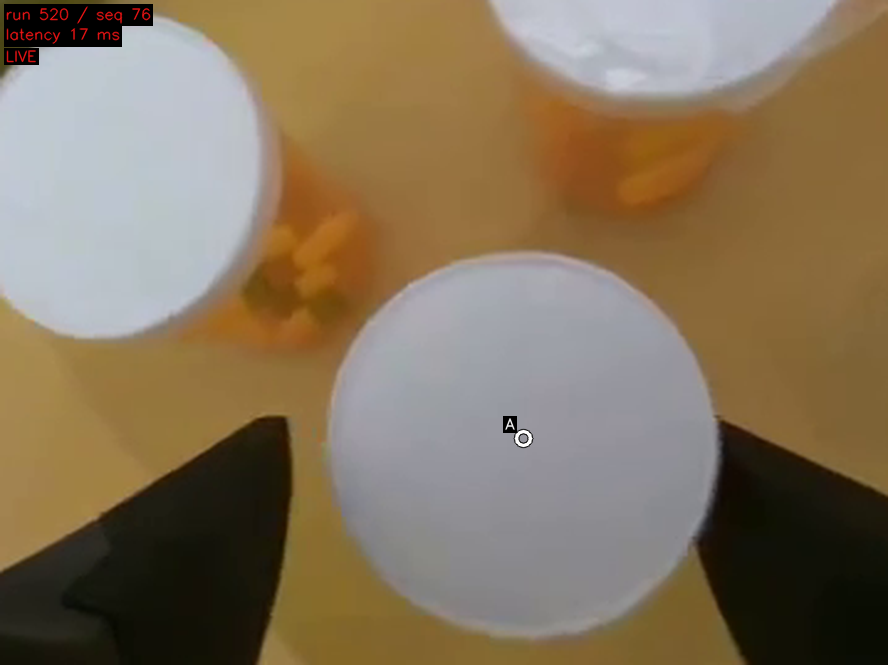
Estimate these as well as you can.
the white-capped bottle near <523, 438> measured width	4.4 centimeters
